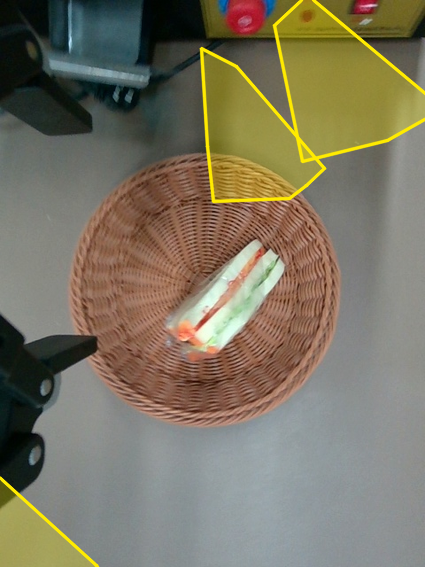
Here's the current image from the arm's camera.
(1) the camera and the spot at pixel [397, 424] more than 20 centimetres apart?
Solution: yes
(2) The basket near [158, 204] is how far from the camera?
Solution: The camera is separated from the basket near [158, 204] by 41.8 centimetres.
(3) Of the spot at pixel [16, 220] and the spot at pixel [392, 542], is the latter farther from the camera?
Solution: no
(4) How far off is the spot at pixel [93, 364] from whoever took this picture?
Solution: From the lens, the spot at pixel [93, 364] is about 37.8 centimetres away.
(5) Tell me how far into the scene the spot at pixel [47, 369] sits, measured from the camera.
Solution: Along the camera's viewing axis, the spot at pixel [47, 369] is 10.9 centimetres out.
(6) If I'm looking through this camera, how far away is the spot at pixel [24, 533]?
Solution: Measured from the camera, the spot at pixel [24, 533] is 43.9 centimetres away.
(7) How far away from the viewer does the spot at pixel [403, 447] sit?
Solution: The estimated depth of the spot at pixel [403, 447] from the camera is 39.0 centimetres.
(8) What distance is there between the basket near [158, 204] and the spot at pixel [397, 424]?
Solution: Taking depth into account, the basket near [158, 204] and the spot at pixel [397, 424] are 37.9 centimetres apart.
